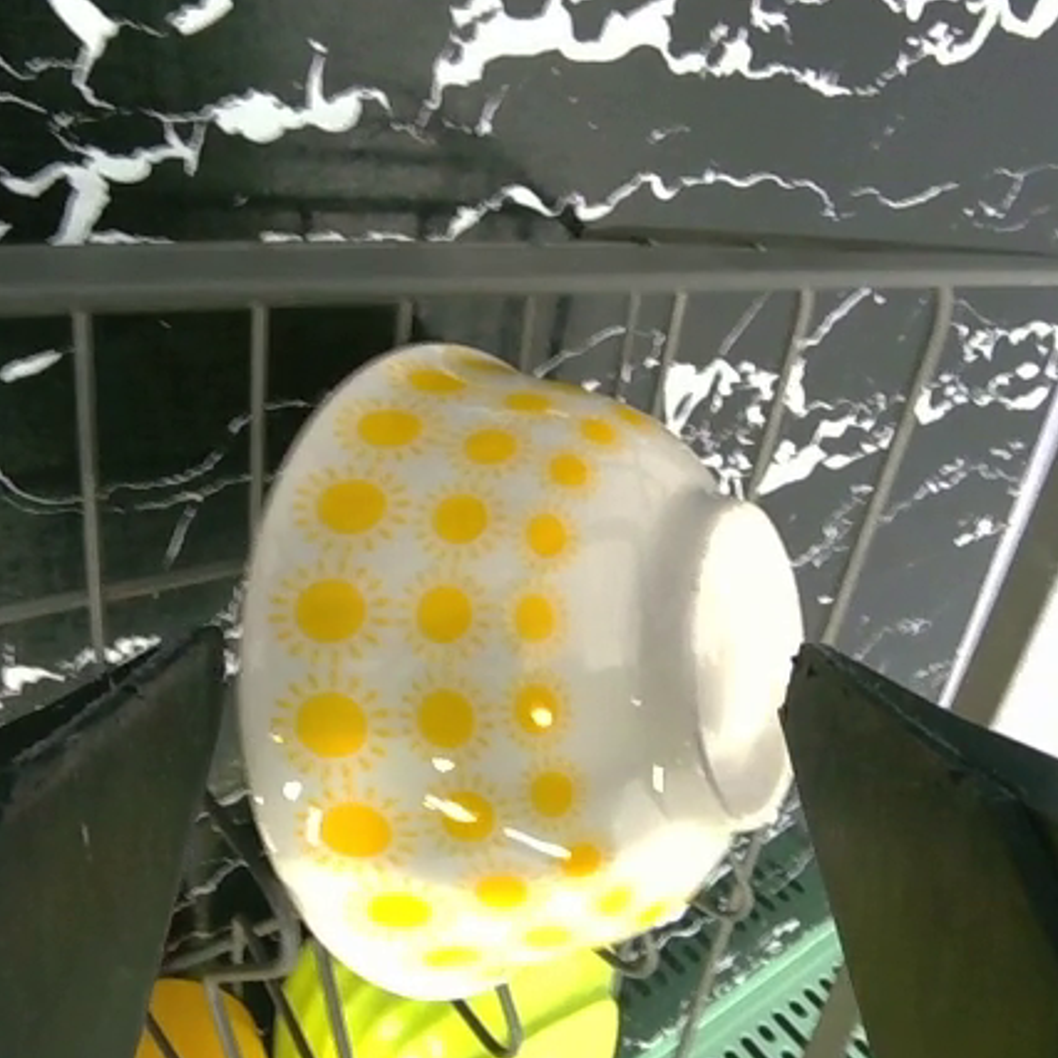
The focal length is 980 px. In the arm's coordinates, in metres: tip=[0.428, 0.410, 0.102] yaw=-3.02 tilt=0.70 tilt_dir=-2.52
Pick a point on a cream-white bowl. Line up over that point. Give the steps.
Cream-white bowl: at (522, 639)
Going straight down, the gripper lands at: (489, 621)
Gap right in the picture ≈ -0.002 m
Gap up in the picture ≈ 0.006 m
Picture right, in the arm's axes = (cos(yaw), sin(yaw)) = (cos(-3.02), sin(-3.02)) = (-0.993, -0.121)
Picture up, in the arm's axes = (-sin(yaw), cos(yaw)) = (0.121, -0.993)
Move = gap right × picture right + gap up × picture up = -0.002 × (-0.993, -0.121) + 0.006 × (0.121, -0.993) = (0.003, -0.006) m
New position = tip + move = (0.428, 0.410) + (0.003, -0.006) = (0.431, 0.404) m
Length of the move = √(0.003² + (-0.006)²) = 0.007 m
Already lined up (within 0.02 m)? 0.007 < 0.02, so yes
